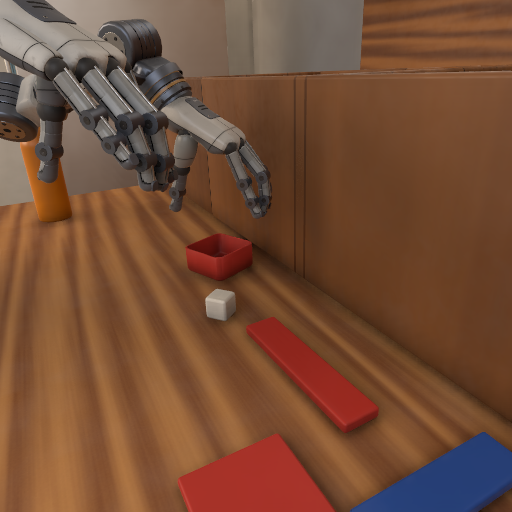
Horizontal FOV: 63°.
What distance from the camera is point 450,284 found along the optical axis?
0.382 m

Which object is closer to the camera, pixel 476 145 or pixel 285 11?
pixel 476 145

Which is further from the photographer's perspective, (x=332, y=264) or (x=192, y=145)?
(x=332, y=264)

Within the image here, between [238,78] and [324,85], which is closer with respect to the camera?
[324,85]

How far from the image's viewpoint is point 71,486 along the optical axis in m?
0.321

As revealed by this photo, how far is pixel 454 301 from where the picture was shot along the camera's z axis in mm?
382

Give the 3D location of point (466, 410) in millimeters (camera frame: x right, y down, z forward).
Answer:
(190, 139, 376)

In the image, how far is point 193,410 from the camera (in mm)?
389

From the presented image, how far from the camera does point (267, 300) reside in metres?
0.570

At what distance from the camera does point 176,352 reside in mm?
471

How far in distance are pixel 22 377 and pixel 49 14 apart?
349 millimetres

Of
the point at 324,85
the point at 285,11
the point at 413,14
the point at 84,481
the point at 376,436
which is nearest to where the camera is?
the point at 84,481

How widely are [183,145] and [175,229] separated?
14.13 inches

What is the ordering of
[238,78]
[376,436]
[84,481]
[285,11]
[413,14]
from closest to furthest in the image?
1. [84,481]
2. [376,436]
3. [238,78]
4. [413,14]
5. [285,11]

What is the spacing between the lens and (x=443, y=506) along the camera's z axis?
0.927 feet

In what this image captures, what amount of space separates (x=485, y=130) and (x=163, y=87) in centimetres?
35.4

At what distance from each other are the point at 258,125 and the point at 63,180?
50.8 cm

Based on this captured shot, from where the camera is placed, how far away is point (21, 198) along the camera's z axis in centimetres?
250.1

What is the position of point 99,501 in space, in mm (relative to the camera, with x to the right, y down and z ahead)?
(-116, 182, 309)

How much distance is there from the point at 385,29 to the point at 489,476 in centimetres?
128.5

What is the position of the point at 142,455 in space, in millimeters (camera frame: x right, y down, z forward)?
(-94, 165, 345)

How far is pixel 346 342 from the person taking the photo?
0.476 metres

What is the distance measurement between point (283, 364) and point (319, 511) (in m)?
0.157
